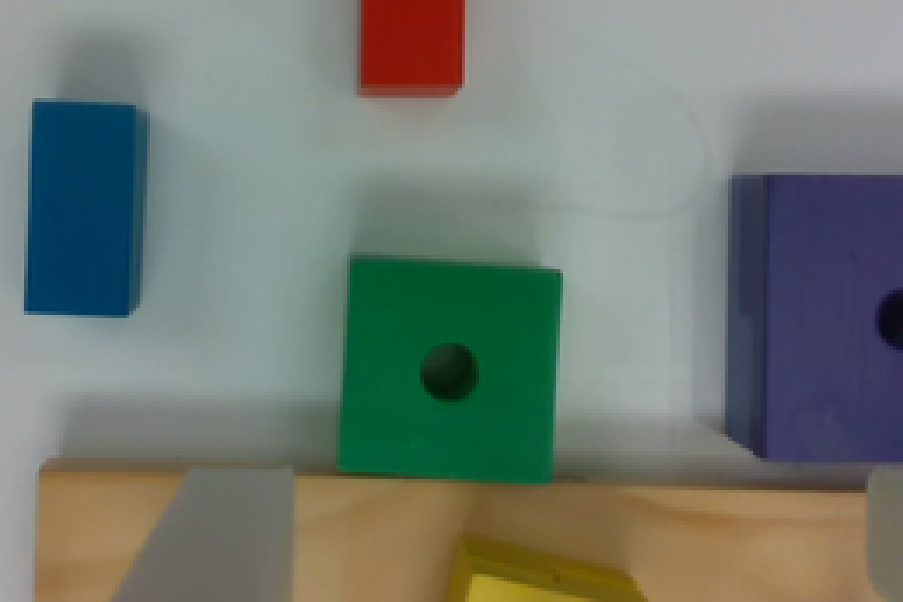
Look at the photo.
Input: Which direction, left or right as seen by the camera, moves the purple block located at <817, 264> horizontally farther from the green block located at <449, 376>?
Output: right
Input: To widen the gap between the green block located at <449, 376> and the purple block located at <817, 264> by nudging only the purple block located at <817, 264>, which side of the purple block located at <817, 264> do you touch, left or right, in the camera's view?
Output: left
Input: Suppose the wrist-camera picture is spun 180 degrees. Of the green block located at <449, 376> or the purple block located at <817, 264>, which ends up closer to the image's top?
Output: the green block
